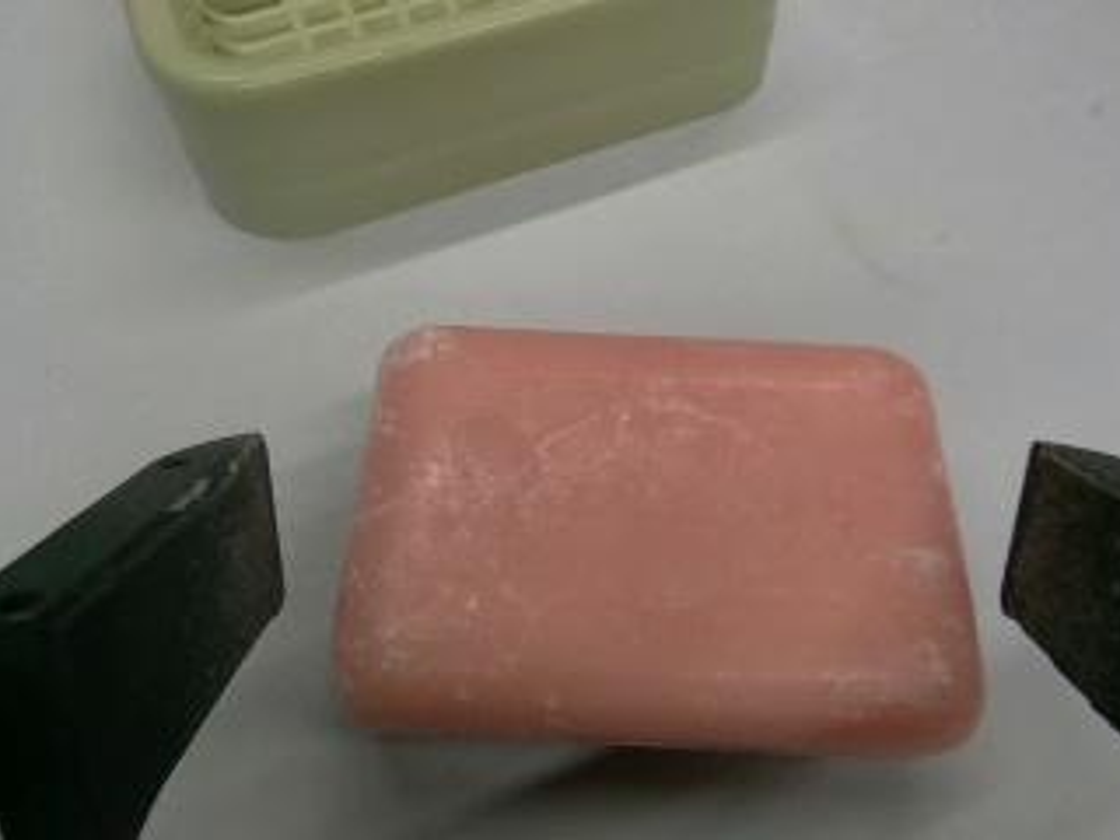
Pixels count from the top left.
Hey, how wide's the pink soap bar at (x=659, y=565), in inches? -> 2.0 inches
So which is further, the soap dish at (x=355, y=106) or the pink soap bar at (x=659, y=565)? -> the soap dish
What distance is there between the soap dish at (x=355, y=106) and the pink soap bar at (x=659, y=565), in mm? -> 91 millimeters
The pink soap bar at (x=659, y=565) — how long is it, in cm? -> 7.4 centimeters
